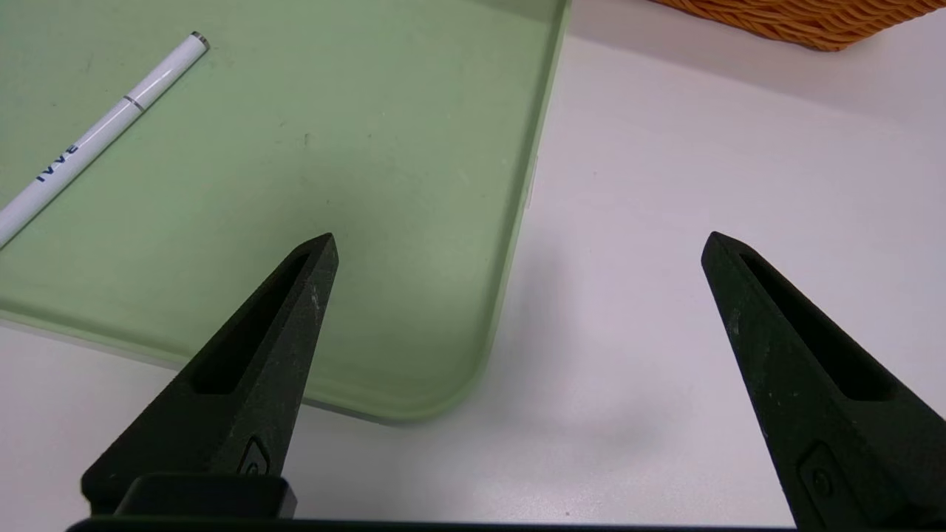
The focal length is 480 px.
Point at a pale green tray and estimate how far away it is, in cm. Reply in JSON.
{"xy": [346, 124], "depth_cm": 23.5}
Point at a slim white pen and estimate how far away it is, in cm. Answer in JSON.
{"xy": [80, 154], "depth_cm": 20.6}
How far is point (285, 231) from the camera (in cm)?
21.4
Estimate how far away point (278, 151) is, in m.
0.23
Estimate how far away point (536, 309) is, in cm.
21.8
